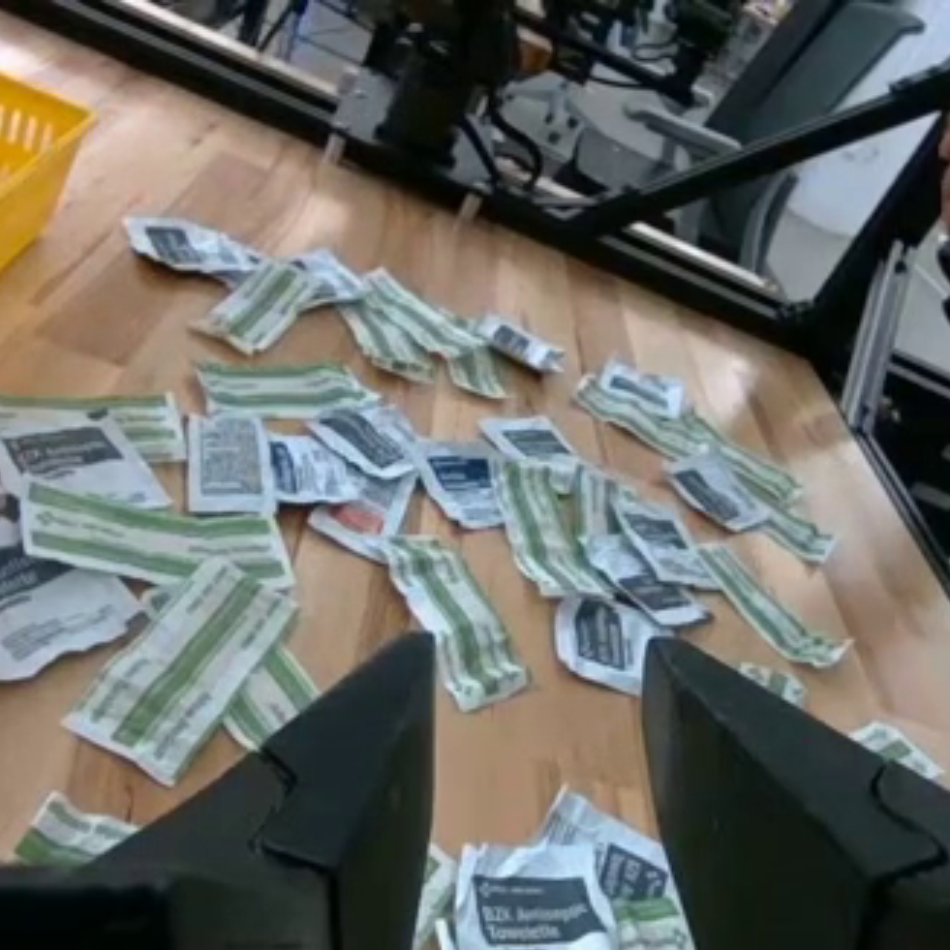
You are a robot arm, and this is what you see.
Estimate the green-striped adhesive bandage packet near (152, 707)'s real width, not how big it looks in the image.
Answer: roughly 3.4 cm
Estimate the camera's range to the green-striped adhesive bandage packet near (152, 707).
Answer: About 26.9 cm from the camera.
